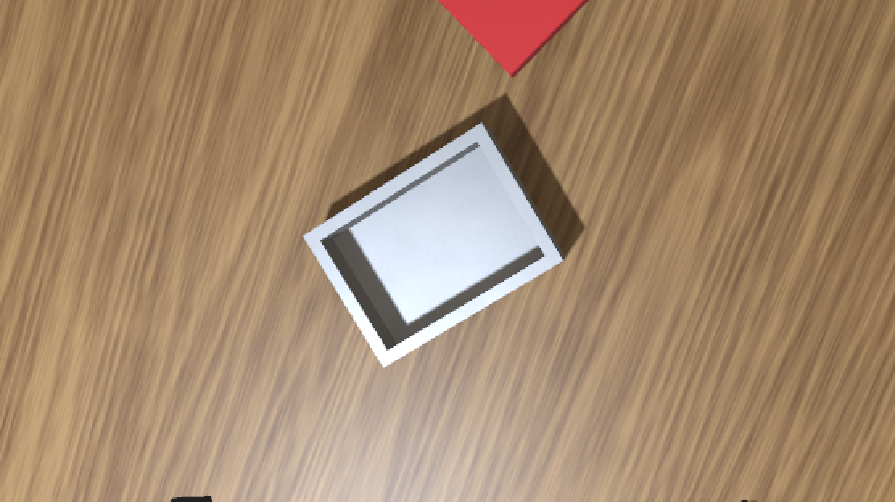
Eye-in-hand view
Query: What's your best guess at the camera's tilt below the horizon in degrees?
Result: 79°
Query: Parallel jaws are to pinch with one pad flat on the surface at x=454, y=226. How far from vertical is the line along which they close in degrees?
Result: 0°
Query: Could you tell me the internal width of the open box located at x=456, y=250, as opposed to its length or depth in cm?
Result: 5.7 centimeters
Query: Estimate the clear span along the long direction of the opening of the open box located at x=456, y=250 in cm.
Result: 8.2 centimeters
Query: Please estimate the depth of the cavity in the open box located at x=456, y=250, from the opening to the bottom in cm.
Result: 1.9 centimeters
